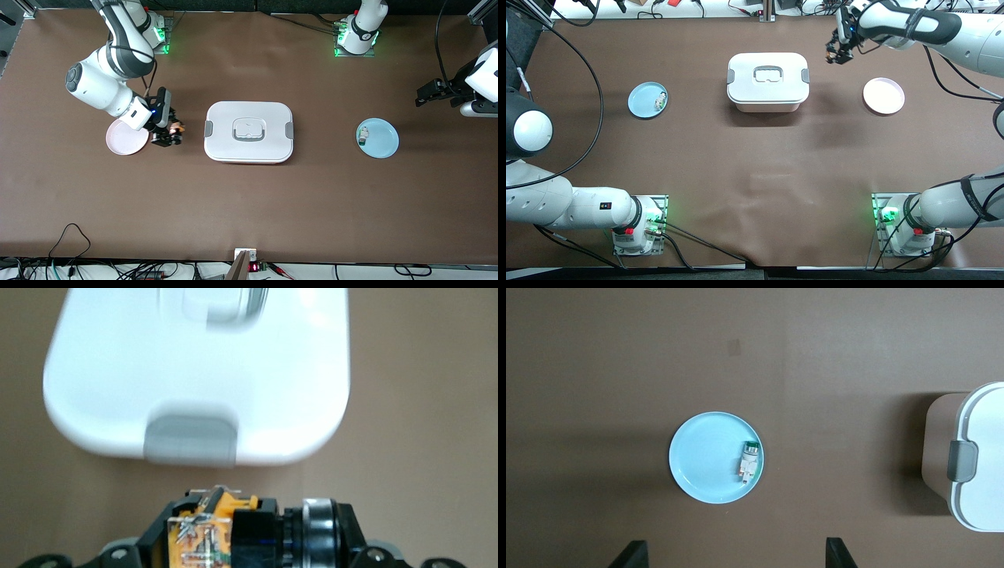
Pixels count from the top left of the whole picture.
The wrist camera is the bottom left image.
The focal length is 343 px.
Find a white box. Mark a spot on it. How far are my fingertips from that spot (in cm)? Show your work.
Where the fingertips would meet: at (262, 519), depth ≈ 16.4 cm
White box: at (204, 323), depth ≈ 28.3 cm
Forward = object depth - fingertip depth = 28.3 - 16.4 = 11.9 cm
Right of the fingertips ≈ -5.6 cm
Down from the fingertips ≈ -11.9 cm
Distance = √(forward² + right² + down²) = √(11.9² + (-5.6)² + (-11.9)²) = 17.7 cm
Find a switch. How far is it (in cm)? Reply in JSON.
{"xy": [236, 549], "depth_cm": 11.7}
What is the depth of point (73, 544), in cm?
34.4
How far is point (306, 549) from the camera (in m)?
0.12
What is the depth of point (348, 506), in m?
0.15
